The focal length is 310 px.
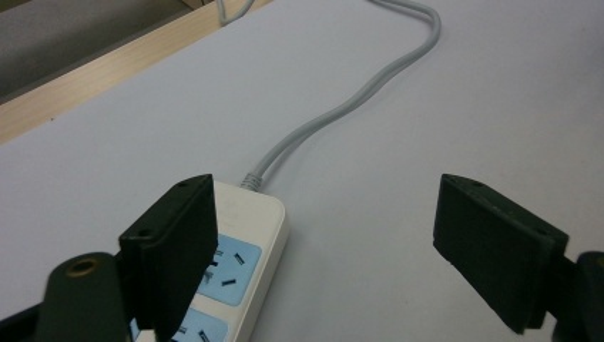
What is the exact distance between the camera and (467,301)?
0.183 metres

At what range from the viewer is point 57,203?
0.239m

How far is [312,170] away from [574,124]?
220mm

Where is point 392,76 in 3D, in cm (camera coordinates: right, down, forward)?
(8.7, -9.1, 29.6)

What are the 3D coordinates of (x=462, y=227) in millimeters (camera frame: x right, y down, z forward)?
(45, 16, 87)

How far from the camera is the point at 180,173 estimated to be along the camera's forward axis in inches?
9.74

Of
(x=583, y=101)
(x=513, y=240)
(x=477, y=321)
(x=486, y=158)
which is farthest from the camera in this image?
(x=583, y=101)

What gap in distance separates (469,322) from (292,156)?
16.1 cm

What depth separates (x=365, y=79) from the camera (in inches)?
11.69

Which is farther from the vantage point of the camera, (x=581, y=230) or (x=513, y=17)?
(x=513, y=17)

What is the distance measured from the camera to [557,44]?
311 mm

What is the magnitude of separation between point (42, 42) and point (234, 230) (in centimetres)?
208.1

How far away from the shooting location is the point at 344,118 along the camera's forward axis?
0.883 ft

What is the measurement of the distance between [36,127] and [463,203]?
359 millimetres

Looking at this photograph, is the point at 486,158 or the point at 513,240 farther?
the point at 486,158

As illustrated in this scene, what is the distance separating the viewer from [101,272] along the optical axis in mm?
61

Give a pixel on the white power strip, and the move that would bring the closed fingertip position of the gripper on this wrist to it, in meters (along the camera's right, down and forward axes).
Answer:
(235, 262), offset (-0.047, 0.044, 0.059)

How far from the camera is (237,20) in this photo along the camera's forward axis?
0.366 m
